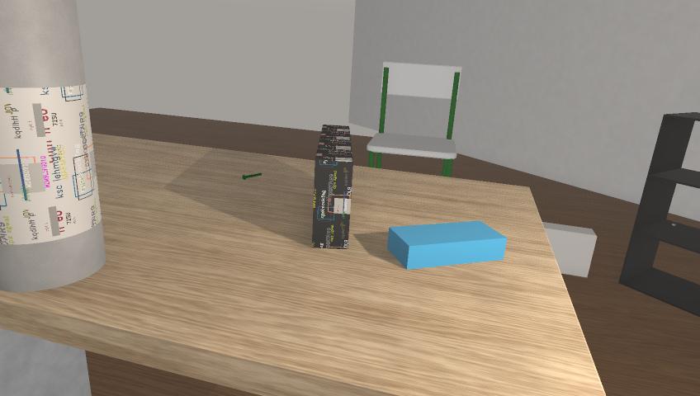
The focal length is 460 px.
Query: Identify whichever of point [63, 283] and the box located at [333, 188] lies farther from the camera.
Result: The box located at [333, 188]
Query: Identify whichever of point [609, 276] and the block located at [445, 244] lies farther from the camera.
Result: Point [609, 276]
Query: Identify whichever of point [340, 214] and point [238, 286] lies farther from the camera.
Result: Point [340, 214]
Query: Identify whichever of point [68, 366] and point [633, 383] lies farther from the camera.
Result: Point [633, 383]
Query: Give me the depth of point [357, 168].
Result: 78.3 cm
